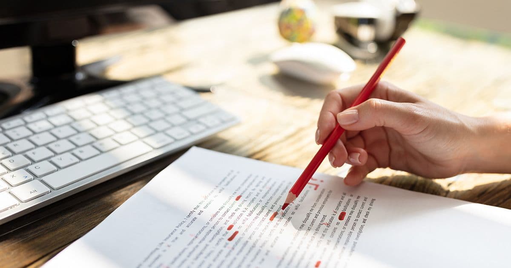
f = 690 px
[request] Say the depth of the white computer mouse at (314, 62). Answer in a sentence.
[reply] The white computer mouse at (314, 62) is at a depth of 76.2 cm.
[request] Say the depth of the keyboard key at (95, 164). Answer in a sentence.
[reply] The keyboard key at (95, 164) is at a depth of 53.6 cm.
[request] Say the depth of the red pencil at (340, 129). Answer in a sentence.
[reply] The red pencil at (340, 129) is at a depth of 55.5 cm.
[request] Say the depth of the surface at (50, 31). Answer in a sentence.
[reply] The surface at (50, 31) is at a depth of 62.8 cm.
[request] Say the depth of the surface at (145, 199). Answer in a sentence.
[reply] The surface at (145, 199) is at a depth of 50.3 cm.
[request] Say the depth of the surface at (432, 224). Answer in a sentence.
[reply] The surface at (432, 224) is at a depth of 48.8 cm.
